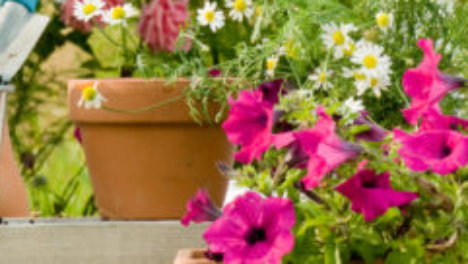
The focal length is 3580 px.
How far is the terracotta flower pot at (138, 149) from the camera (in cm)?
348.4
